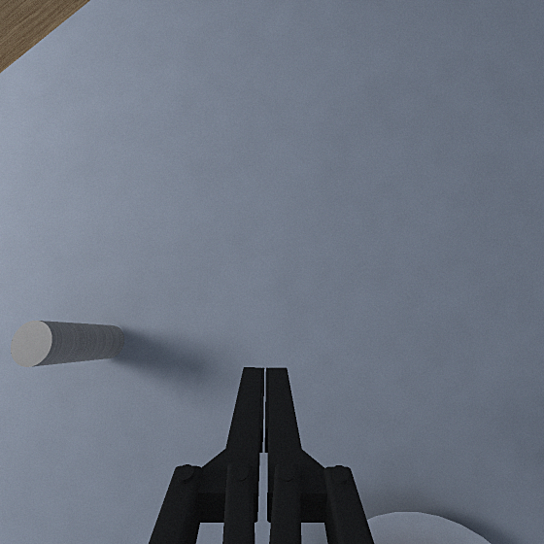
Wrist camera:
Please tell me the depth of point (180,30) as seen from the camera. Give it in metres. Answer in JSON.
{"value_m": 0.358}
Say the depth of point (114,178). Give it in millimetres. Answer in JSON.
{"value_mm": 319}
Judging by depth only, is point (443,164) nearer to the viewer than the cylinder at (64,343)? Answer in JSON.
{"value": false}
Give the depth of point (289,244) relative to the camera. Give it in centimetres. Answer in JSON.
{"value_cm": 27.8}
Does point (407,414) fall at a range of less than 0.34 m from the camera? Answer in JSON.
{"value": true}
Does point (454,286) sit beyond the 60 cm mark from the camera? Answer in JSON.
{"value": false}
